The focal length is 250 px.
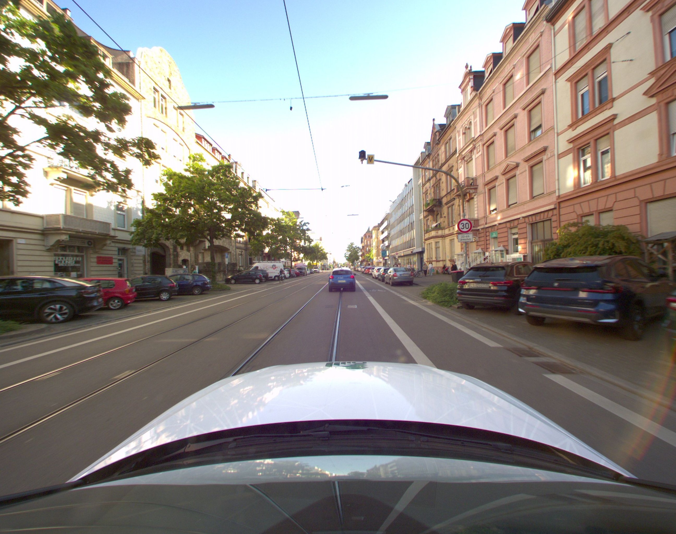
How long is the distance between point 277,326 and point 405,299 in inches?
274

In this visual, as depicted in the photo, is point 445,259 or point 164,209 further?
point 445,259

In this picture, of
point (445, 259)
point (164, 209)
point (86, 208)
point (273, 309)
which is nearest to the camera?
point (273, 309)

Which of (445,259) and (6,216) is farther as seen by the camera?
(445,259)

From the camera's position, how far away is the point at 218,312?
9.36 meters

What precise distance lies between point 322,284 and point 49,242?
18.1 metres

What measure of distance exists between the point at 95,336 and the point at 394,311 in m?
8.60

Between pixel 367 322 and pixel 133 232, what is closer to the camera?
pixel 367 322

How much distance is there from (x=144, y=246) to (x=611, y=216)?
96.5ft

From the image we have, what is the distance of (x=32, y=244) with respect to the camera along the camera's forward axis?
14.2 meters

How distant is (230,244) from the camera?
3615cm

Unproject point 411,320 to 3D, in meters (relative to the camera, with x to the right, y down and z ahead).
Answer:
(1.98, 1.56, 7.27)

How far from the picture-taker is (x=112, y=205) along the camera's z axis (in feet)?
63.0

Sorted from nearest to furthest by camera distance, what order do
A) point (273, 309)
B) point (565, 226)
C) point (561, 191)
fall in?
point (273, 309)
point (565, 226)
point (561, 191)

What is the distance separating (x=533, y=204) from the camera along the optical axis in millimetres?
16628

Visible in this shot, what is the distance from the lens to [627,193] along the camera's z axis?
36.3ft

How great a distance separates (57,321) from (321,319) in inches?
360

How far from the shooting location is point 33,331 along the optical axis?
7.19 meters

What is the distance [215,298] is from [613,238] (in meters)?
19.6

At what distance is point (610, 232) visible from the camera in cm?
1125

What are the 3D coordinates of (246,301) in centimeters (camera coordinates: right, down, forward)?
(-478, 177, 1262)

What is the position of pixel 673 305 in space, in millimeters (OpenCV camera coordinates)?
(4420, 531, 3377)

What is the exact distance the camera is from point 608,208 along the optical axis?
11.9 meters
